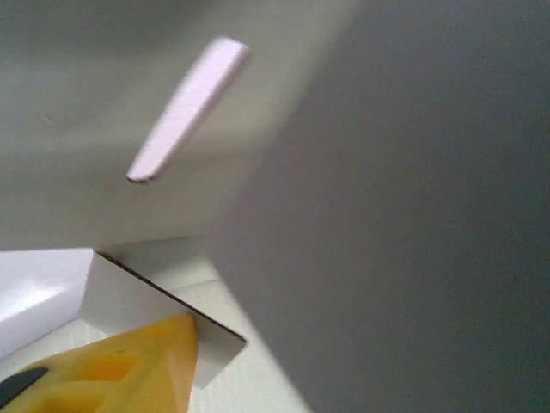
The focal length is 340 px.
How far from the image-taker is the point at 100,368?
80 millimetres

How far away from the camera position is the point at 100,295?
12.2cm

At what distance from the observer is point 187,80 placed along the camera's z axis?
0.15 m

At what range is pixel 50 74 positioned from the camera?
4.47 inches

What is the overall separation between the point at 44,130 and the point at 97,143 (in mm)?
17

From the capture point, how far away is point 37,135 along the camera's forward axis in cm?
11.1

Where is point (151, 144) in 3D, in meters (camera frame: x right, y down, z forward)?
(-0.049, -0.025, 0.136)

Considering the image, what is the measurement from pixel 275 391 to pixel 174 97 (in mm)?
149

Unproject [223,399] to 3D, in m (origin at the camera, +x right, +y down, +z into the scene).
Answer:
(-0.022, 0.087, 0.151)

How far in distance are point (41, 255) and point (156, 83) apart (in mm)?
77

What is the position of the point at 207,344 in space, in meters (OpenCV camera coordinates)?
(-0.022, 0.047, 0.114)

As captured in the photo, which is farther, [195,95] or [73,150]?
[195,95]

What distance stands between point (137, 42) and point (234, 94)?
4.8cm

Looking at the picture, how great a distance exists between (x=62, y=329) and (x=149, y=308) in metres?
0.03

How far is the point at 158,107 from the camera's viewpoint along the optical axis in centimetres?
13.8

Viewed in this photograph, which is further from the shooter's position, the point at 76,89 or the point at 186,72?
the point at 186,72

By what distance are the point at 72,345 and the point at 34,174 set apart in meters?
0.06

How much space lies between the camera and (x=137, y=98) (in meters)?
0.13

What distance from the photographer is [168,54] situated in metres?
0.14

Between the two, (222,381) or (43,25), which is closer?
(43,25)

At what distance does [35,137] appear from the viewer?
0.364 ft
